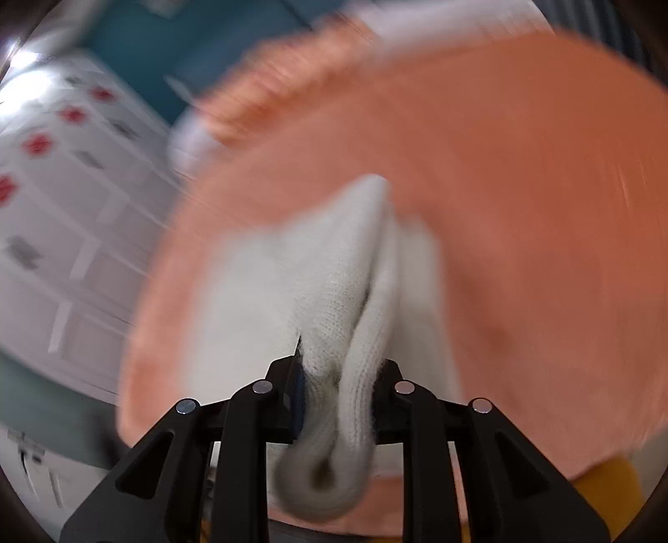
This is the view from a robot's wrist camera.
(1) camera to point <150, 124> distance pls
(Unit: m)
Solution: around 1.501 m
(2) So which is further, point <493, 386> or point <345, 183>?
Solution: point <345, 183>
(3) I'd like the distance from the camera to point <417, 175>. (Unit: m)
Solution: around 0.285 m
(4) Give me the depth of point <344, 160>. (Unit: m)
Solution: around 0.389 m
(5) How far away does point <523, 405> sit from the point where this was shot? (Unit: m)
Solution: around 0.123 m
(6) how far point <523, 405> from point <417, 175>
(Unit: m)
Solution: around 0.266 m
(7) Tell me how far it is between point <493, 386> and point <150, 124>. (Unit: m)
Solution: around 2.508 m
